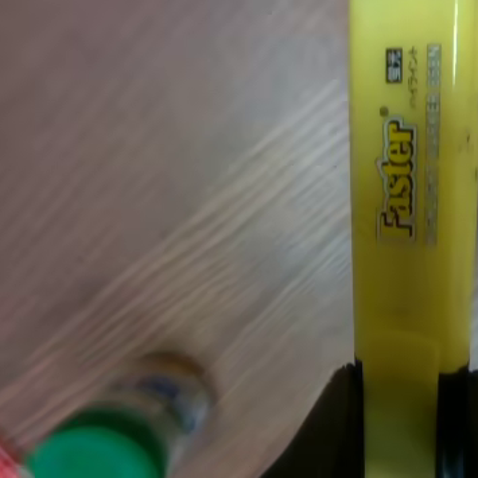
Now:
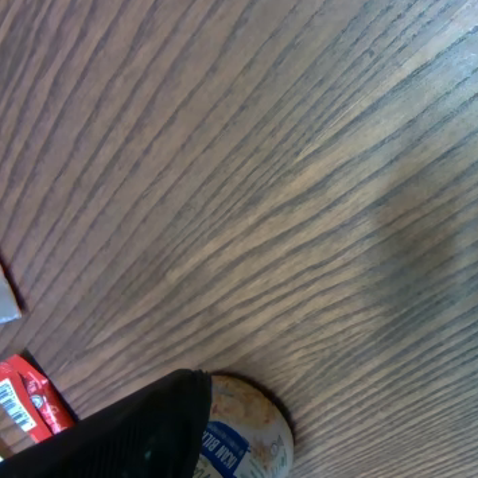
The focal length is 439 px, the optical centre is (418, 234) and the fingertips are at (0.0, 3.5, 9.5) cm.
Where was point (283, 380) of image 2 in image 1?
[195, 349]
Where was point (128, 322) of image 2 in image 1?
[58, 340]
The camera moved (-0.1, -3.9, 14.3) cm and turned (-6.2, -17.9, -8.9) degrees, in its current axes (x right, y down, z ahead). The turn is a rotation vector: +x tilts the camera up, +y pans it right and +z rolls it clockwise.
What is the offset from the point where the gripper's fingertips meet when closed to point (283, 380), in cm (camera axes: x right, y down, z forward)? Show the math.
Same point in image 1: (195, 349)
Lens distortion: small
Corrected for the turn = (195, 349) rotated by (6.2, 17.9, 8.9) degrees = (341, 269)
Parallax in y = 269 − 380 = -111 px
Pixels from centre = 269 − 234 = 35 px
Depth = (focal length × move down − pixels from centre × move ahead) / parallax = (439 × (-3.9) − 35 × 14.3) / (-111) = (-1712.1 − 500.5) / (-111) = -2212.6 / (-111) = 19.9 cm
Right of the camera = (x − centre x) × depth / focal length = (283 − 418) × 19.9 / 439 = -6.1 cm
Down from the camera = (y − centre y) × depth / focal length = (380 − 234) × 19.9 / 439 = 6.6 cm
From the fingertips = (right, down, depth) − fingertips = (-6.1, 6.6, 19.9) − (0.0, 3.5, 9.5) = (-6.1, 3.1, 10.4) cm
Would closing now pinch that exact spot? no
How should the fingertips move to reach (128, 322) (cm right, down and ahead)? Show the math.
Same point in image 1: (58, 340)
Lens distortion: small
Corrected for the turn = (58, 340) rotated by (6.2, 17.9, 8.9) degrees = (242, 240)
Parallax in x = 242 − 128 = 114 px
Pixels from centre = 242 − 418 = -176 px
Depth = (focal length × move right − pixels from centre × move ahead) / parallax = (439 × (-0.1) − (-176) × 14.3) / 114 = (-43.9 − (-2516.8)) / 114 = 2472.9 / 114 = 21.7 cm
Right of the camera ≈ -14.5 cm
Down from the camera ≈ 4.5 cm
From the fingertips = (right, down, depth) − fingertips = (-14.5, 4.5, 21.7) − (0.0, 3.5, 9.5) = (-14.5, 1.0, 12.2) cm
Would closing now pinch that exact spot? no
